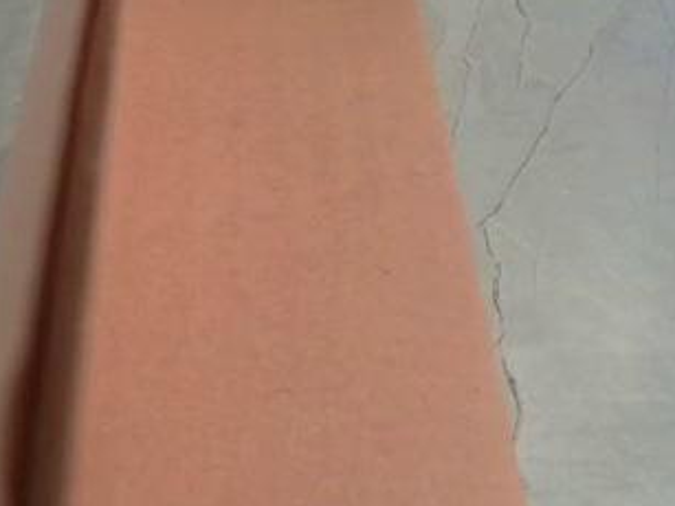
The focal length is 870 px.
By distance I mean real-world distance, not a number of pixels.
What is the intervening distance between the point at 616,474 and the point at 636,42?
0.502 ft

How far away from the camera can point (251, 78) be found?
0.241 feet

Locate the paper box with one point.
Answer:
(249, 353)

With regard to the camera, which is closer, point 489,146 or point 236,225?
point 236,225

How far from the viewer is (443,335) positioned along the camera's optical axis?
0.064m

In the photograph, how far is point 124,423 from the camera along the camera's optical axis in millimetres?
51

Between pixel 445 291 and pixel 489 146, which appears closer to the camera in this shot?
pixel 445 291

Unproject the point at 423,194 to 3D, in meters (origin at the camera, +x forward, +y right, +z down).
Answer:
(0.072, 0.007, -0.005)

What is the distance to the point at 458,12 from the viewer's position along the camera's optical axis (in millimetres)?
280

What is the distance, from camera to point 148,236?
0.196 feet

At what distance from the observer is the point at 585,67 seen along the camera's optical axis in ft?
0.917

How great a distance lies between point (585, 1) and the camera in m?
0.300

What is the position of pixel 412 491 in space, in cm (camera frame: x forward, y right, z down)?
(5.6, 0.5, 1.5)

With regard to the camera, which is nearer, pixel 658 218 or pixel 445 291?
pixel 445 291

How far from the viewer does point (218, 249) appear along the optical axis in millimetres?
61

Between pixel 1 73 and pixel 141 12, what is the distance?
161mm

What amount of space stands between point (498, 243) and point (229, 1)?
0.158m
